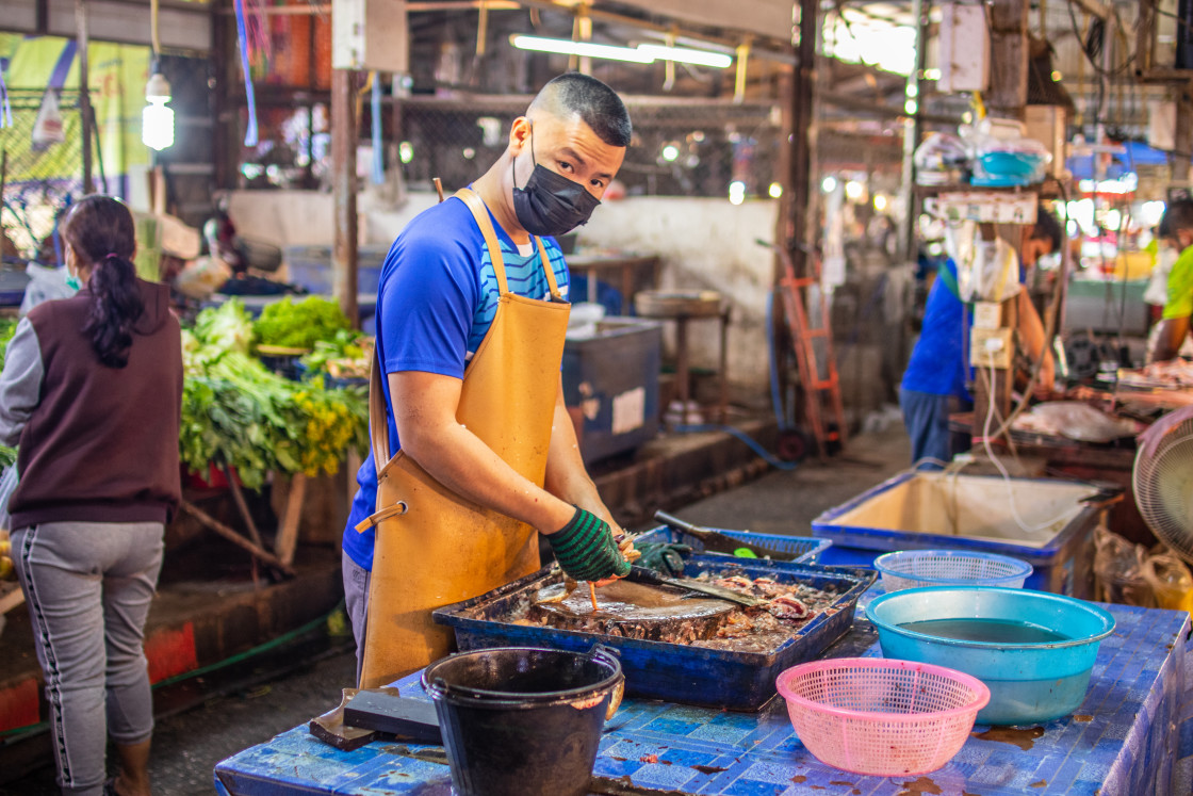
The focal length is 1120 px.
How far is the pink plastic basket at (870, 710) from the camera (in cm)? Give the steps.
Endpoints: (776, 682), (990, 699)
Real size ≈ 35.9 cm
Apparent size = √((990 − 776)² + (699 − 682)²) = 215 px
Distance from the camera = focal length × real size / apparent size = 1120 × 35.9 / 215 = 187.0 cm
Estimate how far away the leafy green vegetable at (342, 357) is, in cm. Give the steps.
Endpoints: (301, 358), (371, 358)
Real size ≈ 38.6 cm
Apparent size = 371 − 301 = 70 px
Distance from the camera = focal length × real size / apparent size = 1120 × 38.6 / 70 = 617.6 cm
